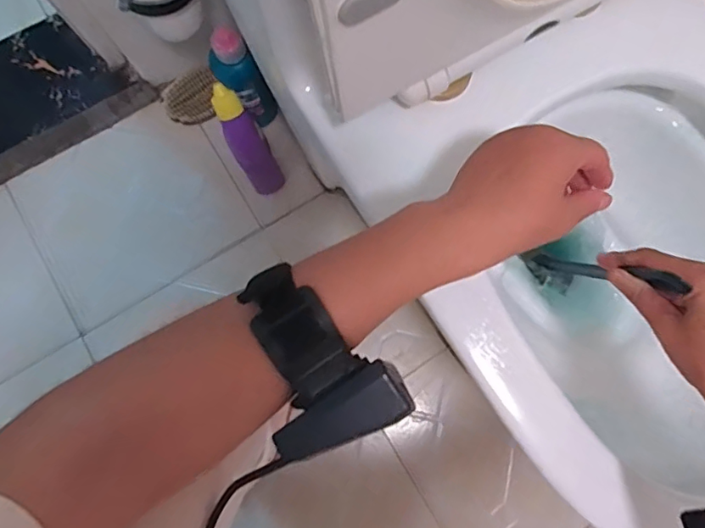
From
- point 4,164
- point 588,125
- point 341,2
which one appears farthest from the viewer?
point 4,164

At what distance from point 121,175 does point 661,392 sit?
2.541 feet

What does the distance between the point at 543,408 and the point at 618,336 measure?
0.220m

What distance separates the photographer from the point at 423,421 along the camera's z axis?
2.618 feet

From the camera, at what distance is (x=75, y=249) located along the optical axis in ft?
2.793

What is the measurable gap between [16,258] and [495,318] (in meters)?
0.745

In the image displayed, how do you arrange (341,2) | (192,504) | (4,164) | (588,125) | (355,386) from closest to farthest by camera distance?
(341,2)
(355,386)
(192,504)
(588,125)
(4,164)

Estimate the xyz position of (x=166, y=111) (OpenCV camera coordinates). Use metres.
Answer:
(-0.289, -0.242, 0.818)

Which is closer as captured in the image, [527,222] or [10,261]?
[527,222]

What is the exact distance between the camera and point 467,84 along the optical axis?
42.9cm

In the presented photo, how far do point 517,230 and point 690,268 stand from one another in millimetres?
161

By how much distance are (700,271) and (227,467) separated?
0.331 m

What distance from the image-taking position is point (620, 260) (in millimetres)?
407

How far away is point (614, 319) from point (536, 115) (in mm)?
262

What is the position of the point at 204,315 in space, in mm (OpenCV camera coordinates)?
(-77, 25, 289)

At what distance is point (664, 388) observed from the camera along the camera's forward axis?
52.7 cm

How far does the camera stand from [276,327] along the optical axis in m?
0.274

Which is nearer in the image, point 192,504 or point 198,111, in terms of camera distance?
point 192,504

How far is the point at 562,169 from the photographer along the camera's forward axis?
29.4cm

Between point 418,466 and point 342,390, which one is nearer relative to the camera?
point 342,390

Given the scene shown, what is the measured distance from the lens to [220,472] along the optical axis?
33.8 cm

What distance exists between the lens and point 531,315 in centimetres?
58.4

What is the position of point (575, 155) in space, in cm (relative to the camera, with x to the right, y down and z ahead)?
(13.2, -6.5, 30.1)
